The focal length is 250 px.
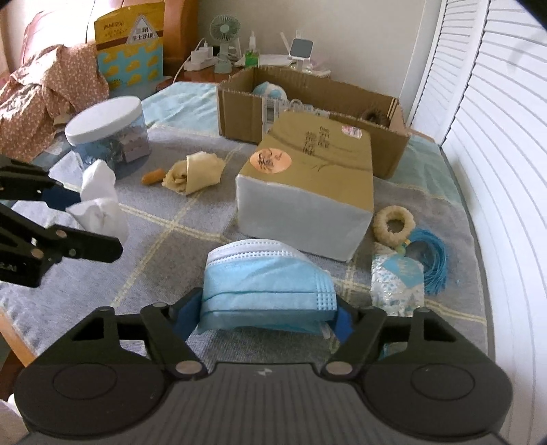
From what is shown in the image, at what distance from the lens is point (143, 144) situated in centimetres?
27.1

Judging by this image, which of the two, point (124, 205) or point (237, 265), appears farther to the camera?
point (124, 205)

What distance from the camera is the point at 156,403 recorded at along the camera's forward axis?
0.042 m

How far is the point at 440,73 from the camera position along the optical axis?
1.631 ft

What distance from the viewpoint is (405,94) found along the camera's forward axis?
0.739m

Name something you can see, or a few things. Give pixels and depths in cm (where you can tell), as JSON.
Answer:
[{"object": "patterned packet", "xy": [397, 284], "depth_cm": 15.6}, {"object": "beige ring", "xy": [393, 223]}]

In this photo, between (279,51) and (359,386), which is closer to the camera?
(359,386)

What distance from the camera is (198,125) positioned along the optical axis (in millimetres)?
335

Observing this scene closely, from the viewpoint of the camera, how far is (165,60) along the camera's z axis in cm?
72.7

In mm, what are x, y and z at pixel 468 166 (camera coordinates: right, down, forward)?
(318, -107, 293)

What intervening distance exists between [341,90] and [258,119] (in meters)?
0.158

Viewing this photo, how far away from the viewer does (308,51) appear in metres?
0.609

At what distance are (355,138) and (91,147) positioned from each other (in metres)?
0.267

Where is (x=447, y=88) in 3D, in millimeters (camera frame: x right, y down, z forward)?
(473, -381, 452)

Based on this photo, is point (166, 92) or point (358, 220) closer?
point (358, 220)

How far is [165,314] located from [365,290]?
147 mm

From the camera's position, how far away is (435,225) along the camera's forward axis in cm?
22.4

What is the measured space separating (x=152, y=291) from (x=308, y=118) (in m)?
0.211
